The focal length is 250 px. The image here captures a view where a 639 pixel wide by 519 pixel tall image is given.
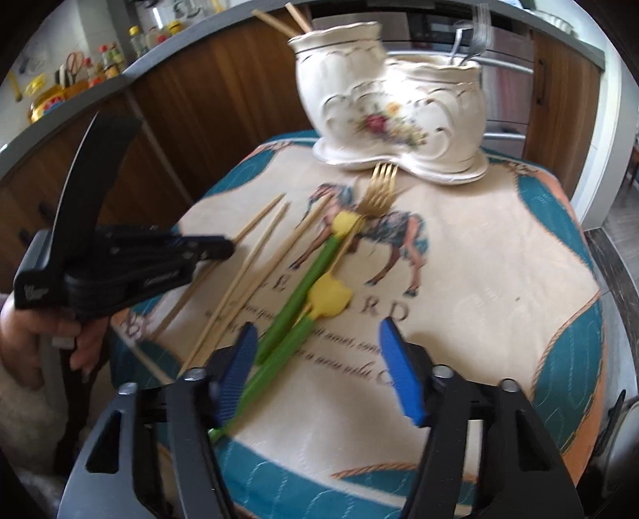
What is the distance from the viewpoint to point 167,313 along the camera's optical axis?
0.595ft

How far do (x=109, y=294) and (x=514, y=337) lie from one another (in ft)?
0.723

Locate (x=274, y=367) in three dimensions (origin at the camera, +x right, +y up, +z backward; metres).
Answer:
(-0.026, -0.061, -0.133)

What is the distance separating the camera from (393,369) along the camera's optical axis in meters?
0.092

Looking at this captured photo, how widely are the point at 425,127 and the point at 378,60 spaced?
69mm

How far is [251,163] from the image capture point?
0.999 ft

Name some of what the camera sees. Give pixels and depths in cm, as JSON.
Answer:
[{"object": "green handles", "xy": [295, 303], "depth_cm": 15.7}, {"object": "holder", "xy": [391, 107], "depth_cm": 16.0}]

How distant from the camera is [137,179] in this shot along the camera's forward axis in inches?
17.43

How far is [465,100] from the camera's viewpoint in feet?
0.412

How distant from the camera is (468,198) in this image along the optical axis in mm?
184

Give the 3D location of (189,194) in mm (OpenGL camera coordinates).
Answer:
(-387, 207, -639)

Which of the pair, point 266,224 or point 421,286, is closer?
point 421,286

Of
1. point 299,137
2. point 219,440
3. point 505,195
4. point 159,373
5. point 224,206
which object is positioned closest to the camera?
point 219,440

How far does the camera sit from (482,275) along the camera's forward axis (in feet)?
0.459

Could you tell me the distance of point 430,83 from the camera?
12.6 cm

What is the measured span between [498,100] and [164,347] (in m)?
0.810

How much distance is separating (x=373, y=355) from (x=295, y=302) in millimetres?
60

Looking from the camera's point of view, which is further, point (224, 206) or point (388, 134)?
point (224, 206)
